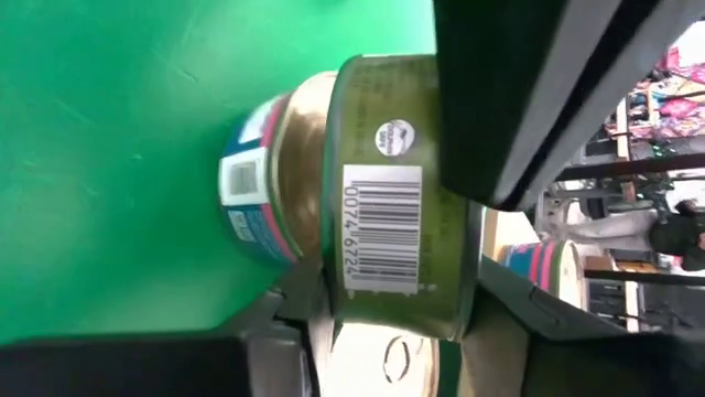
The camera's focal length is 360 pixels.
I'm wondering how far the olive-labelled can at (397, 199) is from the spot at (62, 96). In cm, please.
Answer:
10.8 cm
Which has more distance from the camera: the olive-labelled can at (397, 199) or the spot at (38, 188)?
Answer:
The spot at (38, 188)
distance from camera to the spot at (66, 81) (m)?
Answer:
0.110 m
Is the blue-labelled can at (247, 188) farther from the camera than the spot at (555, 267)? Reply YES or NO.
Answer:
NO
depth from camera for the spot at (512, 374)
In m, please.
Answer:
0.065 m
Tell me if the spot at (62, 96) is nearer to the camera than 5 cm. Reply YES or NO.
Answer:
NO
